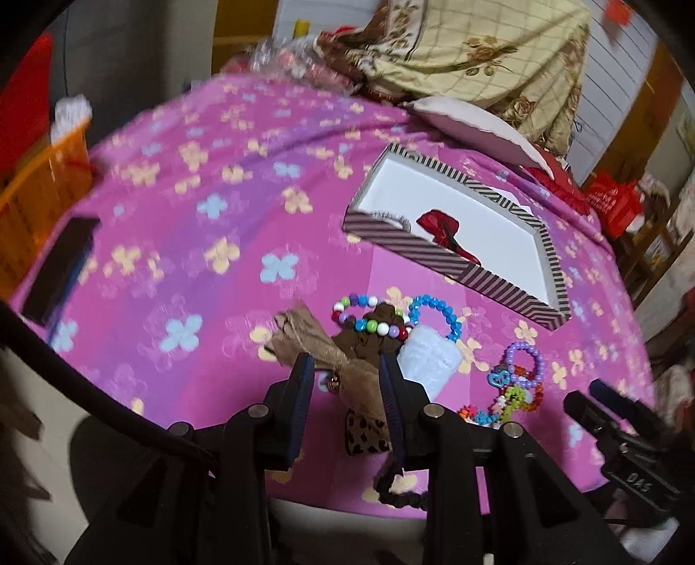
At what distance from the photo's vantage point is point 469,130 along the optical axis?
0.50 metres

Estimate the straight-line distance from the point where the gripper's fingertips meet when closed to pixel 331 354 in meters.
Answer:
0.06

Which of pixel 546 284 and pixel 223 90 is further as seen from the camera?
pixel 223 90

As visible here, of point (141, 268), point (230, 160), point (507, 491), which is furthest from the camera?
point (230, 160)

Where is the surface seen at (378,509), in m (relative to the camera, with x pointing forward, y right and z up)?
(0.154, 0.024, -0.167)

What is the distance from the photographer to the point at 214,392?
0.585 feet

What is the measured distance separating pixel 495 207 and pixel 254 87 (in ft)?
2.25

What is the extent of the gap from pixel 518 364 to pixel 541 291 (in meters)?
0.16

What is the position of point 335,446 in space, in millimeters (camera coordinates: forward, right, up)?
(177, -9, -116)

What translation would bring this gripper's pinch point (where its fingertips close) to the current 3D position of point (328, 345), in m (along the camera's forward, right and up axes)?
(0.058, -0.014, -0.004)

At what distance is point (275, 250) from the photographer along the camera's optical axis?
266 millimetres

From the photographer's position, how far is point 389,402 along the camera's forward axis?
9.2cm

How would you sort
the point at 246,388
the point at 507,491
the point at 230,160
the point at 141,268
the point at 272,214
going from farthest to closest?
the point at 230,160, the point at 272,214, the point at 141,268, the point at 246,388, the point at 507,491

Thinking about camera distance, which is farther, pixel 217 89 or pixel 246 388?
pixel 217 89

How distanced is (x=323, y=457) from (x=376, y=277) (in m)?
0.18

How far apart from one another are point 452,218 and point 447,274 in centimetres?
10.6

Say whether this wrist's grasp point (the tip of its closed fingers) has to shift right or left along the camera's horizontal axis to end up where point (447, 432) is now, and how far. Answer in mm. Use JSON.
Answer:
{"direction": "right", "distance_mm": 28}

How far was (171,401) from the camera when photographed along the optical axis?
0.16 m

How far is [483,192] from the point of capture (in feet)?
1.34

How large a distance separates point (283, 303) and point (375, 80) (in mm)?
904

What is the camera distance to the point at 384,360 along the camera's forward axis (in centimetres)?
11.3

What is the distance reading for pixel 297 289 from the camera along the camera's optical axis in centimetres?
24.7

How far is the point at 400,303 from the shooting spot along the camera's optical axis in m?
0.27

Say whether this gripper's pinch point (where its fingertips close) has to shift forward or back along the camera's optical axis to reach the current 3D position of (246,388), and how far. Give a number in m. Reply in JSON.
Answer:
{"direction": "forward", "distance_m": 0.056}

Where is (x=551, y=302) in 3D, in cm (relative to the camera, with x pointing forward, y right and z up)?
(31.9, 30.8, -1.6)

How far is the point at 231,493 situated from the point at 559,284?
448 millimetres

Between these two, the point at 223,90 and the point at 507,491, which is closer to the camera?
the point at 507,491
